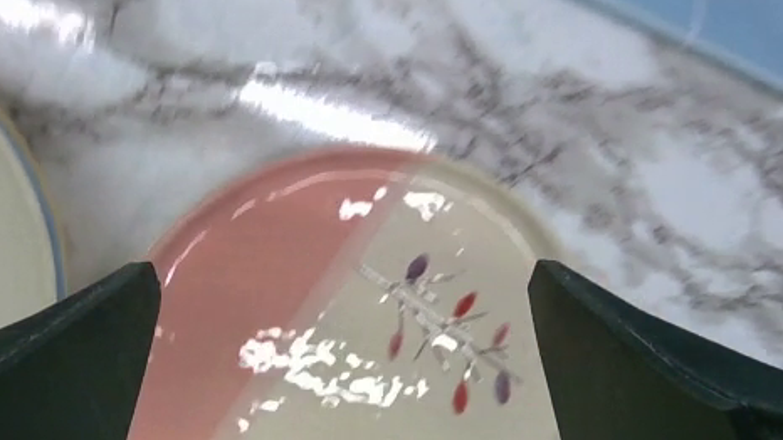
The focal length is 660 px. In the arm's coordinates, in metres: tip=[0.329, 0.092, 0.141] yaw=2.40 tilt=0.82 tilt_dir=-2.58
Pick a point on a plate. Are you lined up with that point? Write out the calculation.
Plate: pixel (346, 427)
Going straight down, the gripper lands at: (274, 219)
Offset right in the image ~ 0.028 m
Offset up in the image ~ -0.090 m
Image right, in the arm's axes = (cos(yaw), sin(yaw)) = (cos(2.40), sin(2.40)) = (-0.737, 0.675)
Image up, in the arm's axes = (-sin(yaw), cos(yaw)) = (-0.675, -0.737)
Move = offset right * image right + offset up * image up = 0.028 * (-0.737, 0.675) + (-0.090) * (-0.675, -0.737) = (0.040, 0.085) m
Target = tip + move = (0.329, 0.092) + (0.040, 0.085) = (0.369, 0.177) m
Distance to move = sqrt(0.040**2 + 0.085**2) = 0.094 m
Lined up (within 0.02 m)? 0.094 >= 0.02, so no
